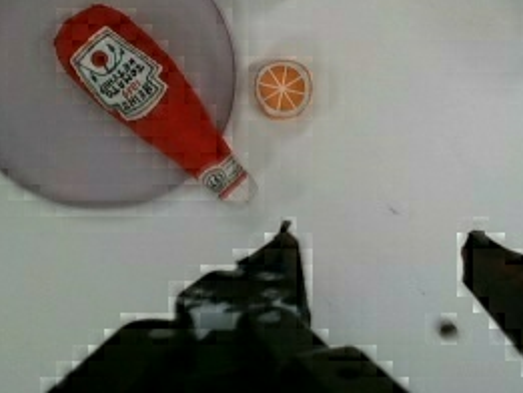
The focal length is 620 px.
To grasp the orange slice, the gripper must open about 2 inches.
The distance between the lens and the orange slice is 22 inches.
The plate @ (23, 113) and the orange slice @ (283, 89) sit about 9 inches from each other.
In this image, the depth of the plate is roughly 22 inches.
